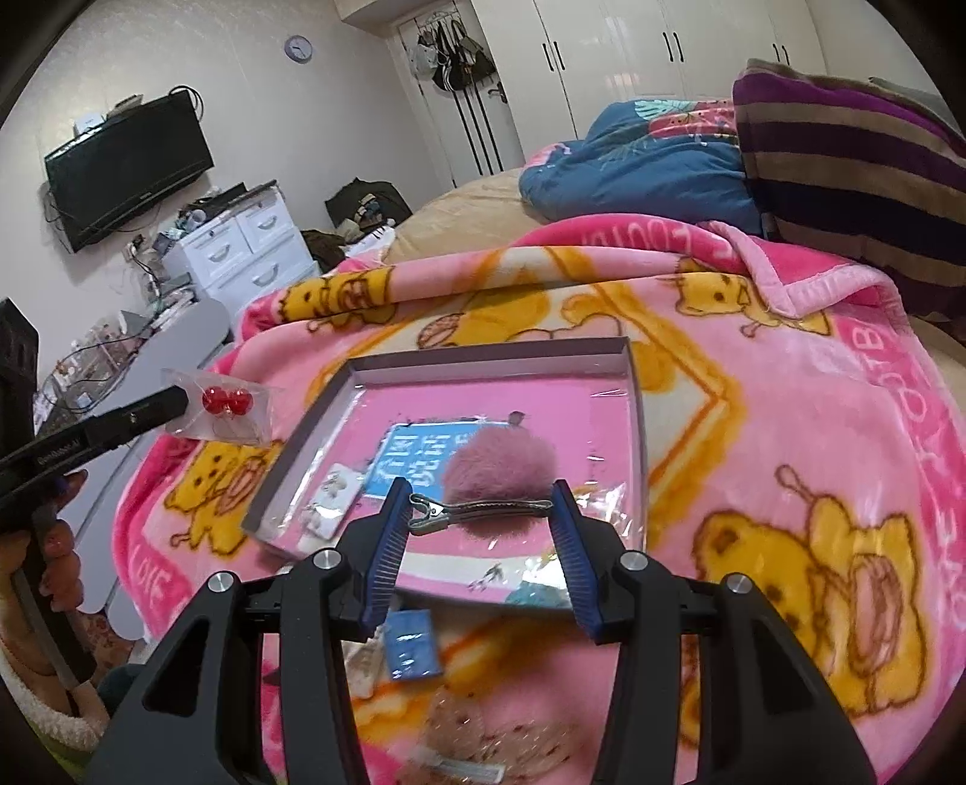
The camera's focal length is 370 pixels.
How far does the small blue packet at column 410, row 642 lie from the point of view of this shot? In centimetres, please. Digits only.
17.5
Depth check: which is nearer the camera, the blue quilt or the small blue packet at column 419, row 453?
small blue packet
